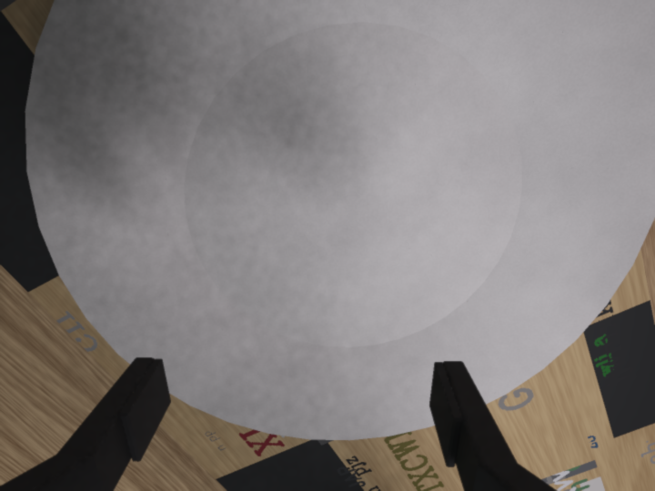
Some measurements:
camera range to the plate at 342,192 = 17.4 cm
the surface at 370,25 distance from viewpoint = 14.8 cm
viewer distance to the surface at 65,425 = 22.7 cm
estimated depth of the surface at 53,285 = 19.0 cm
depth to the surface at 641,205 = 17.2 cm
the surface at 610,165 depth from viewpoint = 16.7 cm
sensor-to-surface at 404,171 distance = 17.2 cm
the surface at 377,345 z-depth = 21.0 cm
